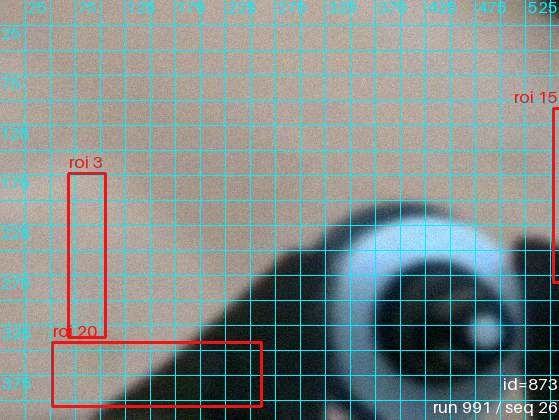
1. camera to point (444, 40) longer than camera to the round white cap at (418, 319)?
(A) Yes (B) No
A
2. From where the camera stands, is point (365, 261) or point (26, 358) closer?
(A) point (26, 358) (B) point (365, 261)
B
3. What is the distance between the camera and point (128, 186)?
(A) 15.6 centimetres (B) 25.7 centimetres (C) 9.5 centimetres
B
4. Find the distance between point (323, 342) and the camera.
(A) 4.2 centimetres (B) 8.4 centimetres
B
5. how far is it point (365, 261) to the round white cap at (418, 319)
1.1 centimetres
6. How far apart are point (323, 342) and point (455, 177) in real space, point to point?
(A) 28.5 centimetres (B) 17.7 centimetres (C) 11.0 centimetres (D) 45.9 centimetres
B
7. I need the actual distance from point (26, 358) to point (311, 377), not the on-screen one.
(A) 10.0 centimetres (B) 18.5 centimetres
B
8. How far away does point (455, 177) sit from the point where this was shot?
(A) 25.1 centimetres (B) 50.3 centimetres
A
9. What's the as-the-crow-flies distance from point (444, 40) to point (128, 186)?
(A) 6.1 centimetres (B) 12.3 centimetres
B
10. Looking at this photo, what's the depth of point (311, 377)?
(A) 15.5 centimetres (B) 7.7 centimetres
B
